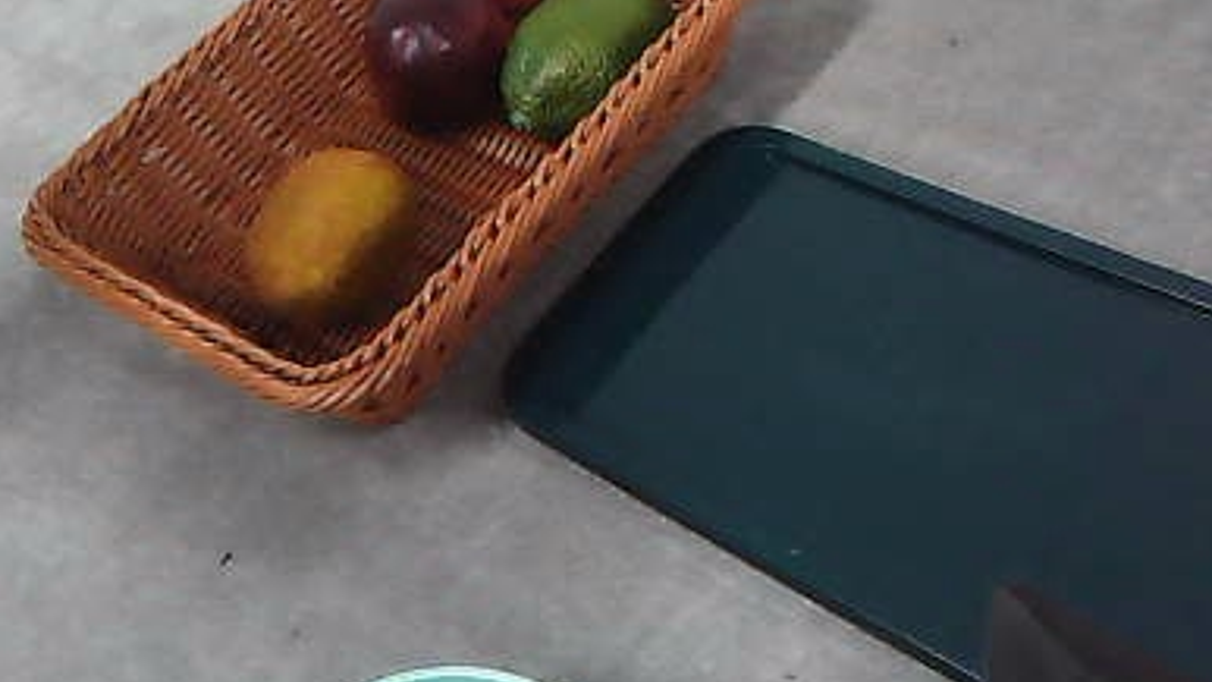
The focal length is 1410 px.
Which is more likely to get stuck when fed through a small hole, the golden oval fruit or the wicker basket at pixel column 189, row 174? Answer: The wicker basket
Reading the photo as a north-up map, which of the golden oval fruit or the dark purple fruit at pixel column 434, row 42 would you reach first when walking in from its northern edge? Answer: The dark purple fruit
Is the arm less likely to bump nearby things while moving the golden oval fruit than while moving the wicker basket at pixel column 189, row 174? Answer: Yes
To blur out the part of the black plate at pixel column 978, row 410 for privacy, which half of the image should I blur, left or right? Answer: Right
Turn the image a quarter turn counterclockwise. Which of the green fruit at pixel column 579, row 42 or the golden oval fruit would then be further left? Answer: The green fruit
